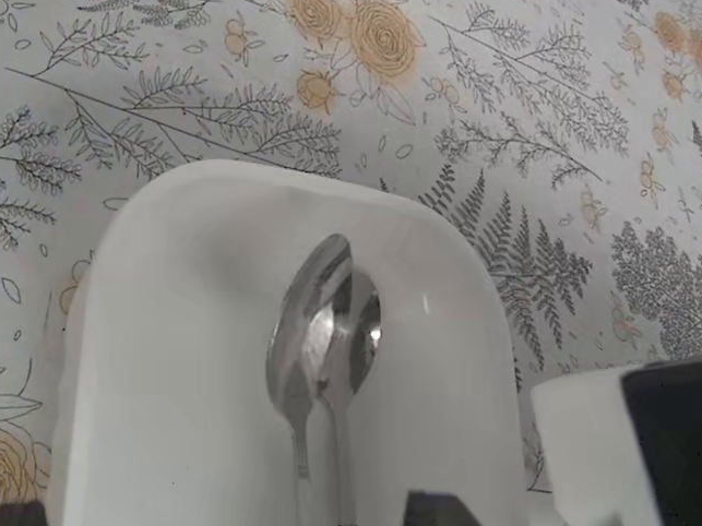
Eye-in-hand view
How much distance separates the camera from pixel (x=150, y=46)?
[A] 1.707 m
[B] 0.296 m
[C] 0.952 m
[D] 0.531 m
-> B
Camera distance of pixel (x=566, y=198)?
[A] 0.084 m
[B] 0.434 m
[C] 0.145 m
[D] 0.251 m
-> B
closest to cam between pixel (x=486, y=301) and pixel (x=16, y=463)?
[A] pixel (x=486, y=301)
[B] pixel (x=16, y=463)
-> B
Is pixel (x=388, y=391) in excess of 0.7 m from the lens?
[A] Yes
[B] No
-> B
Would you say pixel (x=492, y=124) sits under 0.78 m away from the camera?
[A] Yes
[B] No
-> A
